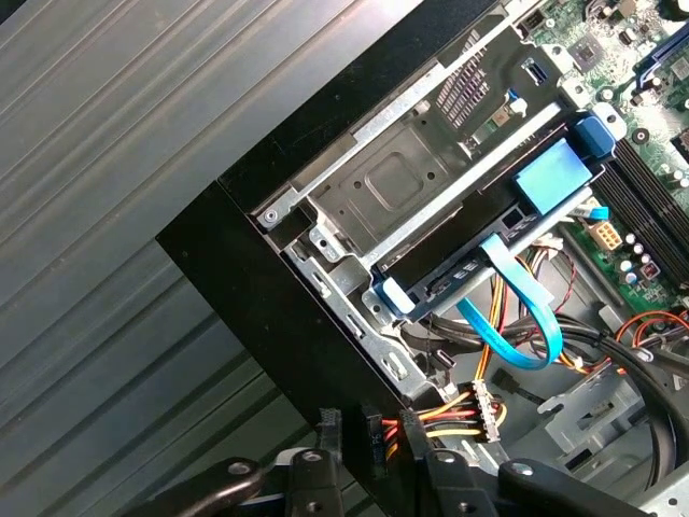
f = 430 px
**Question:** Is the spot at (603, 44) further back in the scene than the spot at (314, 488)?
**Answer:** Yes.

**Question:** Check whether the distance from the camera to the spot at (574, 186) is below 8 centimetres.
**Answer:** No.

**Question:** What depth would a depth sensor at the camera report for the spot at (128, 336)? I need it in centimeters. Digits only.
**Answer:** 35.8

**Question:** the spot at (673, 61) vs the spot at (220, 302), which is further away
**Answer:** spot at (673, 61)

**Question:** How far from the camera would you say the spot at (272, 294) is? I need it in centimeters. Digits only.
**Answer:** 16.9

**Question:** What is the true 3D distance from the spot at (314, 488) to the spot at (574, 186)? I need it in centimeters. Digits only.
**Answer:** 15.6

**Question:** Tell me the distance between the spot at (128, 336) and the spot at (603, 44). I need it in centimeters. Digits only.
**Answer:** 43.4

